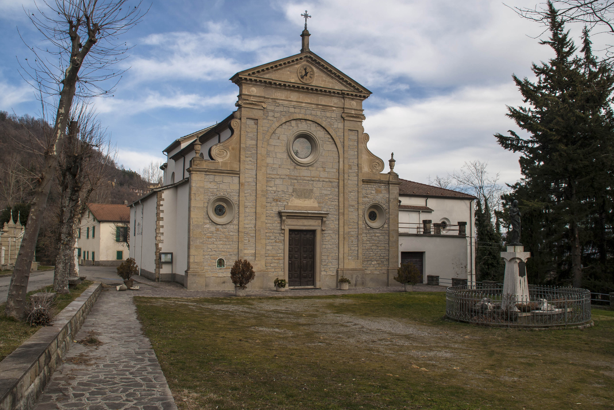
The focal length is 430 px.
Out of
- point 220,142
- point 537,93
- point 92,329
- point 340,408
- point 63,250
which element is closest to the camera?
point 340,408

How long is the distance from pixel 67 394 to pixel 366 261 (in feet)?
63.1

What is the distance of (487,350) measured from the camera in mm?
8962

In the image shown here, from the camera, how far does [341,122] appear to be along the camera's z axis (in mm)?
23540

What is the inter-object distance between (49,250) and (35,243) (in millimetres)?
47580

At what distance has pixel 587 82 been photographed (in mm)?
9433

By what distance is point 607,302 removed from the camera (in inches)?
767

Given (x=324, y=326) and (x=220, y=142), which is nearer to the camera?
(x=324, y=326)

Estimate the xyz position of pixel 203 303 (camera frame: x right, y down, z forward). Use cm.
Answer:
(-383, 362, 1575)

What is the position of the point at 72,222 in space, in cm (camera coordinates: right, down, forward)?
(-816, 60, 1477)

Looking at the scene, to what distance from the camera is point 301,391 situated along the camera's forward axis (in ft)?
18.4

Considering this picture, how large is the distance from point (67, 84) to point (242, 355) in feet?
20.8

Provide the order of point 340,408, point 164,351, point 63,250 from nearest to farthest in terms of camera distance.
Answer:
point 340,408
point 164,351
point 63,250

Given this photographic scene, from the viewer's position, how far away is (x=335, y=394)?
5.59 meters

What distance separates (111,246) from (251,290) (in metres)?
35.8

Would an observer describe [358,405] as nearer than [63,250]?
Yes

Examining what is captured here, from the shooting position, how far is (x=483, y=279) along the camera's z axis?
107 feet

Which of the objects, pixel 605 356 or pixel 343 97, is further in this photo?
pixel 343 97

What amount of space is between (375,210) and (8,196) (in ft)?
171

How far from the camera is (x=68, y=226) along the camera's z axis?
573 inches

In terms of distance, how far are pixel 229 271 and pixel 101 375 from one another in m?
14.6

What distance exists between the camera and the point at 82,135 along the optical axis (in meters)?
14.6

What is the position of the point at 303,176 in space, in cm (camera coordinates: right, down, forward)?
(-16, -148, 2248)
